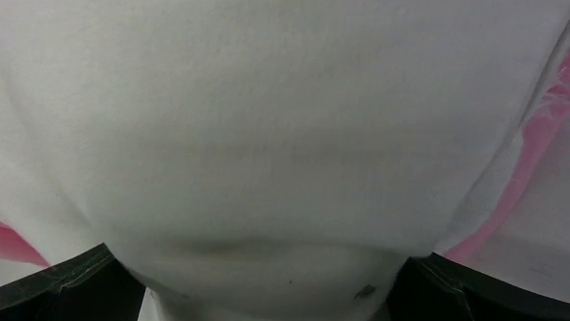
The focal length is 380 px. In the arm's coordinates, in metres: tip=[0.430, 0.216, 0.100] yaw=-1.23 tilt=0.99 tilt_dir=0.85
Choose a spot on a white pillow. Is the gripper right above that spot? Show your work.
White pillow: at (262, 118)
Spot straight below the gripper: (251, 232)
Error right in the image ≈ 0.034 m
Error up in the image ≈ 0.038 m
Image right, in the arm's axes = (cos(yaw), sin(yaw)) = (cos(-1.23), sin(-1.23)) = (0.334, -0.942)
Image up, in the arm's axes = (-sin(yaw), cos(yaw)) = (0.942, 0.334)
Move = error right * image right + error up * image up = 0.034 * (0.334, -0.942) + 0.038 * (0.942, 0.334) = (0.047, -0.019) m
New position = tip + move = (0.430, 0.216) + (0.047, -0.019) = (0.477, 0.197) m
Distance to move = sqrt(0.047^2 + (-0.019)^2) = 0.051 m
Lined up (within 0.02 m)? 0.051 >= 0.02, so no
